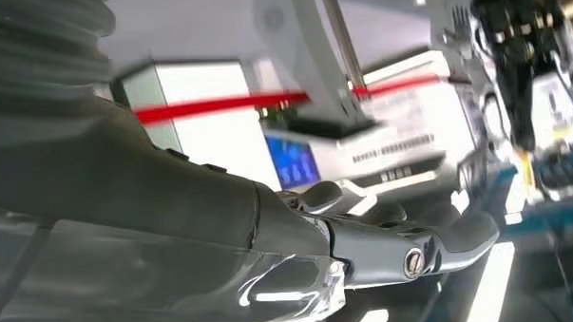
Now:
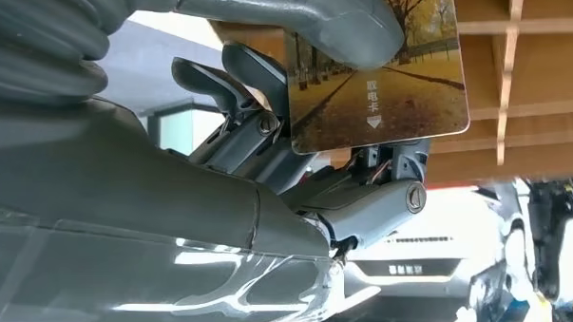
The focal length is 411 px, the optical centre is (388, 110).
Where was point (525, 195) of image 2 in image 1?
[491, 68]
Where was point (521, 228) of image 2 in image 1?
[494, 98]
